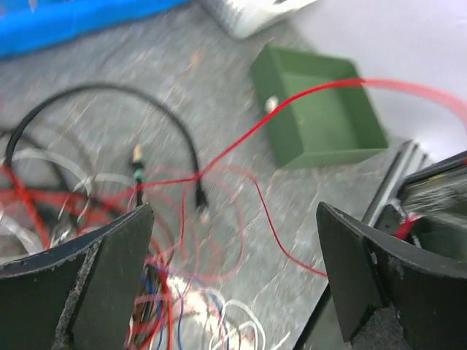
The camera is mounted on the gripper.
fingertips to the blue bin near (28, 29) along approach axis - 22.0 cm
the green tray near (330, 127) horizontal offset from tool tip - 16.8 cm right
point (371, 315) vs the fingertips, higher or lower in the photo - lower
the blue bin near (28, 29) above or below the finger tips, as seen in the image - above
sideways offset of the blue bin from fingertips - 21.3 cm left
